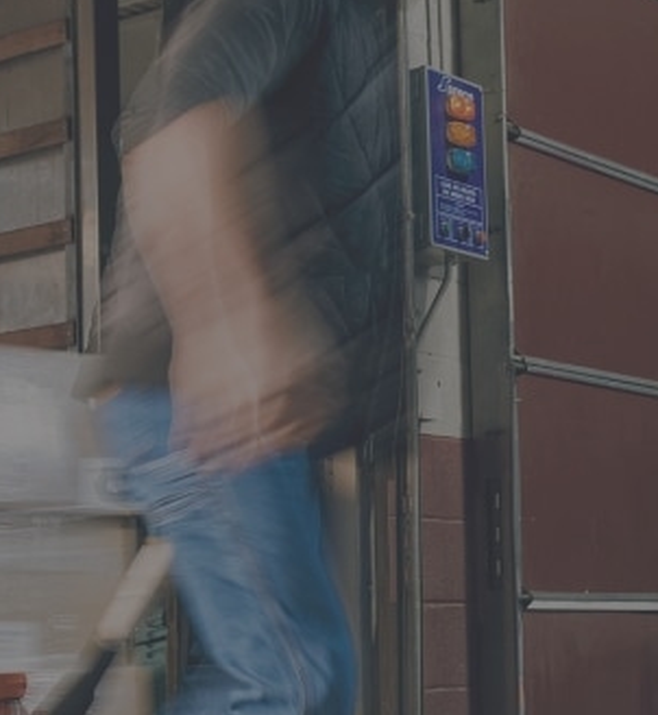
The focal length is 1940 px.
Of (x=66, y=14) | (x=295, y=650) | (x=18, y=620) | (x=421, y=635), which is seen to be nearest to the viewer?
(x=295, y=650)

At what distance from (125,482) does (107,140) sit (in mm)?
3860

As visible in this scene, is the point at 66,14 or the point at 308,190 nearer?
the point at 308,190

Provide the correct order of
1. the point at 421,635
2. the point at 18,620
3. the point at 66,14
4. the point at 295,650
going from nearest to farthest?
the point at 295,650 < the point at 18,620 < the point at 421,635 < the point at 66,14

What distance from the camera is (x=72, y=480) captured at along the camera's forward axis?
5110 millimetres

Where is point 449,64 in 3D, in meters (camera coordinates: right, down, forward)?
(0.42, -1.01, 6.73)

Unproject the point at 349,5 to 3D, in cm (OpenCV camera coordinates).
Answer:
(3, -56, 311)

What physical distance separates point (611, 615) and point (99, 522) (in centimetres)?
258

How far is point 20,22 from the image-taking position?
7.51 m

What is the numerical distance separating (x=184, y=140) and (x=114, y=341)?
0.42m

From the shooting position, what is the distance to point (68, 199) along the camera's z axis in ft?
22.9

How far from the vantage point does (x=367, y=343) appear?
305cm

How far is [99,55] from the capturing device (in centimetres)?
700

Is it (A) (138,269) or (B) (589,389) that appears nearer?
(A) (138,269)

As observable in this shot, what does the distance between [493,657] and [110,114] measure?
7.68ft

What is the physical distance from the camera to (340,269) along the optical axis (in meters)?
3.03

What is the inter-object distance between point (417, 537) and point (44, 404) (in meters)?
1.49

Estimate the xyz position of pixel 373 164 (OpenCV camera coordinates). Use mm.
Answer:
(72, -312, 3149)

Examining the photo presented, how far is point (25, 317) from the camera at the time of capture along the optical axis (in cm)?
724

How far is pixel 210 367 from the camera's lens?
2879 millimetres

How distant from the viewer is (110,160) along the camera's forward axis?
6807 mm

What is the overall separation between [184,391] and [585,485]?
4312 mm
